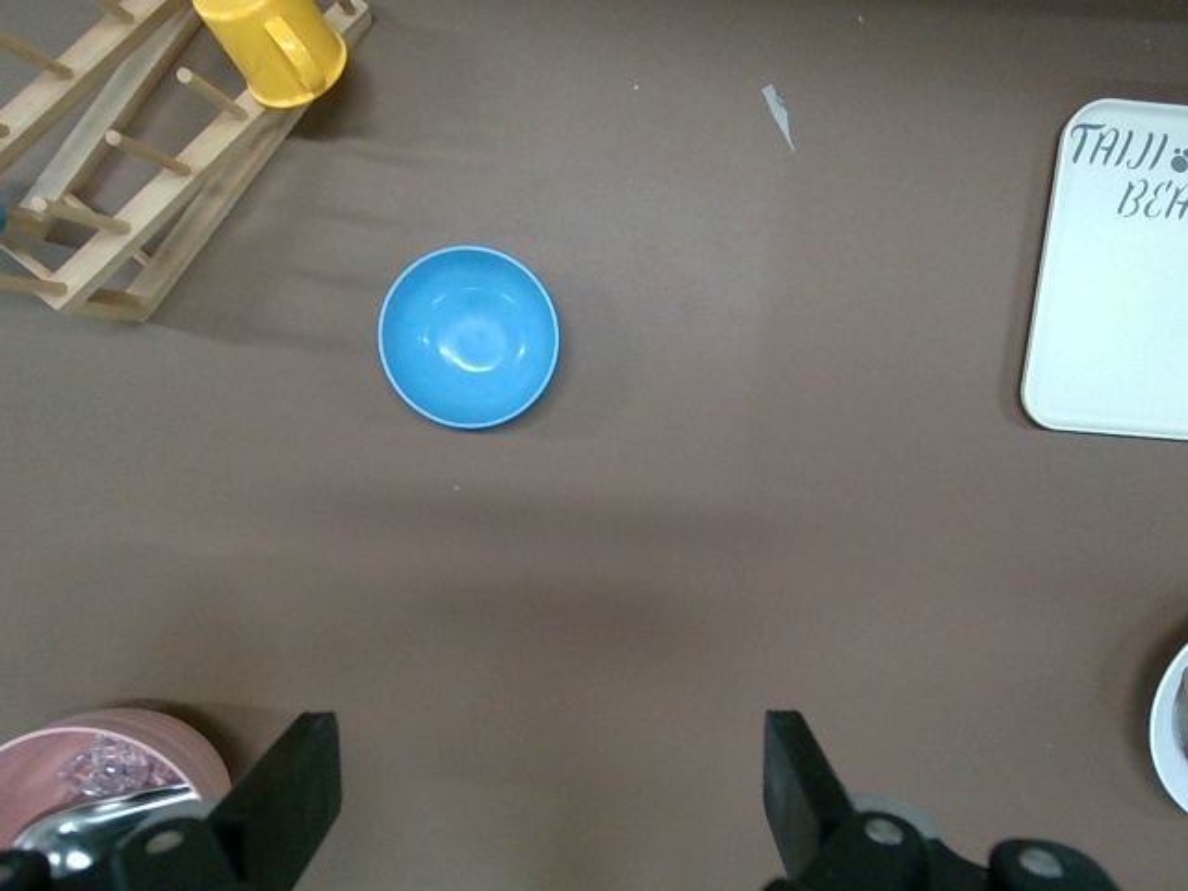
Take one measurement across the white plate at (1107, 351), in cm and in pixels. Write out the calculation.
Actual size ≈ 27.2 cm
Opposite edges: (1105, 99), (1105, 433)
Apparent size = 433 − 99 = 334 px
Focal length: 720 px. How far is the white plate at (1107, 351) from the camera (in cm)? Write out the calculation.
Distance = focal length × actual size / apparent size = 720 × 27.2 / 334 = 58.6 cm
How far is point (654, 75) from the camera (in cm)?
56.6
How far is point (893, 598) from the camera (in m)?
0.627
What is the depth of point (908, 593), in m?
0.627
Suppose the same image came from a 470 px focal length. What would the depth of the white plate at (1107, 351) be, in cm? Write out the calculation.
Distance = focal length × actual size / apparent size = 470 × 27.2 / 334 = 38.3 cm
